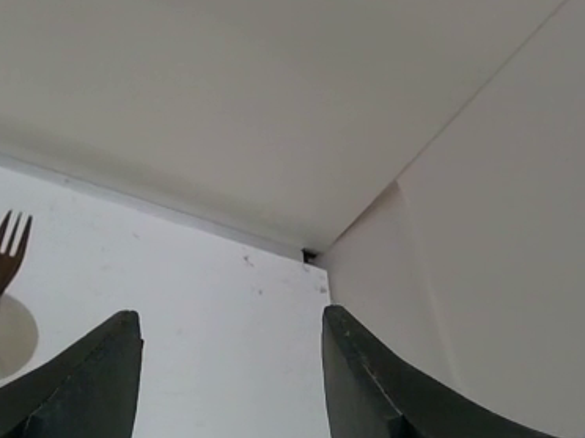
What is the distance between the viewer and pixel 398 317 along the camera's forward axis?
63.3 cm

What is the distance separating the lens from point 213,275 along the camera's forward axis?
0.663 meters

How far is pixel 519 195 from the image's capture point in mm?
538

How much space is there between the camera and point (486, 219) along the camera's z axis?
564 mm

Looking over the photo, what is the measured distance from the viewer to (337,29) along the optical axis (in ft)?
1.822

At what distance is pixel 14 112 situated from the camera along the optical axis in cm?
59.9

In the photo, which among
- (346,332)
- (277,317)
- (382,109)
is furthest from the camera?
(277,317)

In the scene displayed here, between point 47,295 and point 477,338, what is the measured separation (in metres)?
0.377

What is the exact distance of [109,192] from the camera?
66.2cm

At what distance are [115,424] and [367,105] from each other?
54.0 cm

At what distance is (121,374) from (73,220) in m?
0.522

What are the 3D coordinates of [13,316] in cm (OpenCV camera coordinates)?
(-20.3, 7.1, 43.6)

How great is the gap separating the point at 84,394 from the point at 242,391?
515 millimetres

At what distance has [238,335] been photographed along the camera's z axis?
62.9 cm

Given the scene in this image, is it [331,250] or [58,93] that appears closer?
[58,93]

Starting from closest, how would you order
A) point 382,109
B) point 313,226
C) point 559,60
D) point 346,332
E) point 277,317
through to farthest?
1. point 346,332
2. point 559,60
3. point 382,109
4. point 277,317
5. point 313,226

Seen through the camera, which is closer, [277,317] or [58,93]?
[58,93]

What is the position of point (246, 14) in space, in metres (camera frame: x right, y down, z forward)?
(-0.041, -0.175, 0.538)

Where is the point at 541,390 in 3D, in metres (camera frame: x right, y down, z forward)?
(0.183, 0.126, 0.462)

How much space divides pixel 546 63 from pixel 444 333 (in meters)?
0.252

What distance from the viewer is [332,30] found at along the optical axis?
0.556 m

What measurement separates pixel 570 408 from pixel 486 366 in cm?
8.4
